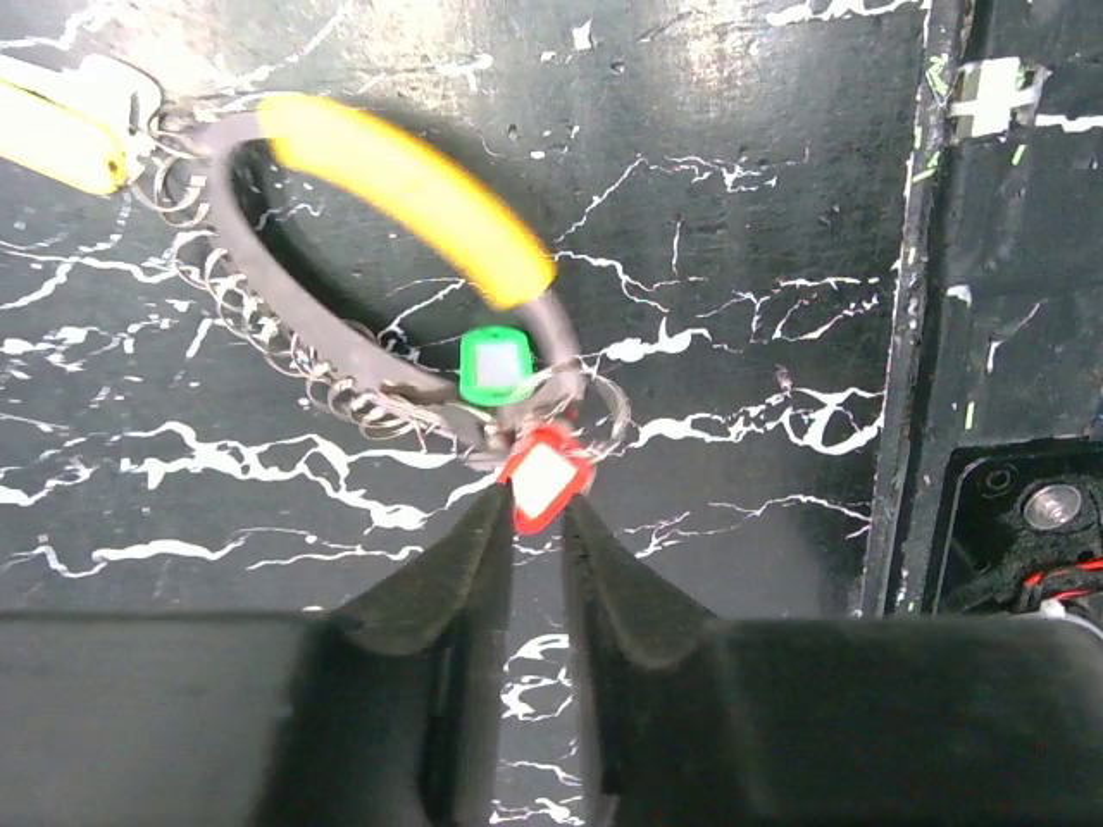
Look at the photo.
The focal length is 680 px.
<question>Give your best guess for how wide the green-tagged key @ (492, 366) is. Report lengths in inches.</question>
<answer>It's about 0.9 inches across.</answer>
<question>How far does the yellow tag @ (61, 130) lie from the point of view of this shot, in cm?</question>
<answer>19.9 centimeters from the camera.</answer>
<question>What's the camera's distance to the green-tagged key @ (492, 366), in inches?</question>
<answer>8.3 inches.</answer>
